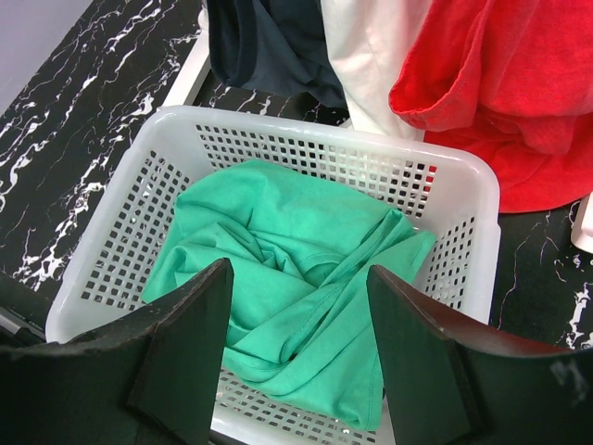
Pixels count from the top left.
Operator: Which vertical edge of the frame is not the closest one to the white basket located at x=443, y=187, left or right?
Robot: left
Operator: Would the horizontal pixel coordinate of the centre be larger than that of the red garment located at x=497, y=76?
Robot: no
